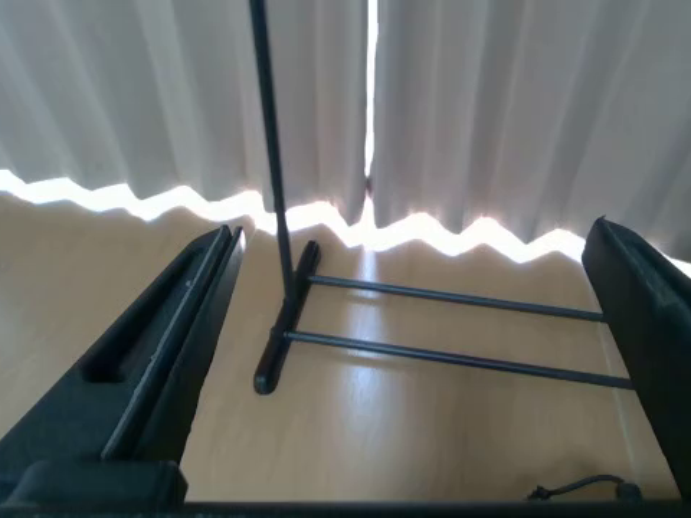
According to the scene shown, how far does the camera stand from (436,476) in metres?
0.738

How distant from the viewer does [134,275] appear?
44.25 inches

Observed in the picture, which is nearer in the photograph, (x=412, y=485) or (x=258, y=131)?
(x=412, y=485)

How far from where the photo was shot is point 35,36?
41.56 inches

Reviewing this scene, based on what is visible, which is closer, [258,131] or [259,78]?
[259,78]

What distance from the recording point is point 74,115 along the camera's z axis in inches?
46.33

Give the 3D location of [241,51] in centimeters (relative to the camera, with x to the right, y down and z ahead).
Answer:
(-22.2, -44.5, 100.8)

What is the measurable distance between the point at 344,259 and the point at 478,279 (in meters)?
0.325

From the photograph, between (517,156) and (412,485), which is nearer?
(412,485)

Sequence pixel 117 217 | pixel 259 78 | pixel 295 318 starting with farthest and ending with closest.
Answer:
pixel 117 217
pixel 295 318
pixel 259 78

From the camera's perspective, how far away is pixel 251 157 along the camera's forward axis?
1.177m

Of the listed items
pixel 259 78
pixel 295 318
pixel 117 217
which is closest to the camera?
pixel 259 78

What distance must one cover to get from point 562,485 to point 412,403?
0.274m

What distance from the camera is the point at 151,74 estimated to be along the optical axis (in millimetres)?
1125

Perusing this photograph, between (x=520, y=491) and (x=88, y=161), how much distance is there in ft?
4.142

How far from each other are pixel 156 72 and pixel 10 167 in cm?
51.6

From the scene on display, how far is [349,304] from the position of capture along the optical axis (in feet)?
3.364

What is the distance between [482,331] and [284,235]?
45.9 cm

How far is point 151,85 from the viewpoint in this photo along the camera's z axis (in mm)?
1144

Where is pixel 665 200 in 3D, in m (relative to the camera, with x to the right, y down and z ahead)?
(0.674, -0.123, 0.934)

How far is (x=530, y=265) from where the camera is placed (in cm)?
110.8

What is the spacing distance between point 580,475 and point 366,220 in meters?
0.740

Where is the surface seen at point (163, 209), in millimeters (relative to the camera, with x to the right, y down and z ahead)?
(-489, -134, 1286)
